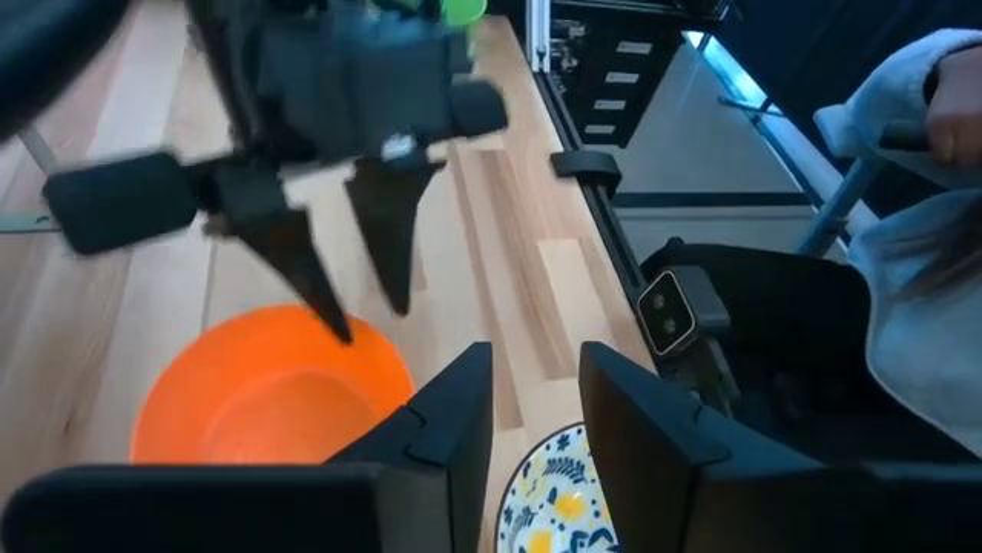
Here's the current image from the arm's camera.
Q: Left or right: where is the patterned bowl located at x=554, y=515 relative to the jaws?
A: right
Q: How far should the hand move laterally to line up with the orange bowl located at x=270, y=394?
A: left by 13.1 centimeters
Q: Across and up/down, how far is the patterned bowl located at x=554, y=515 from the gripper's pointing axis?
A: right by 1.9 centimeters, then down by 13.7 centimeters
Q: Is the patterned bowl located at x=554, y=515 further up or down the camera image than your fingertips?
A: down
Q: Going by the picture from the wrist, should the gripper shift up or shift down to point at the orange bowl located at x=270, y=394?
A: down
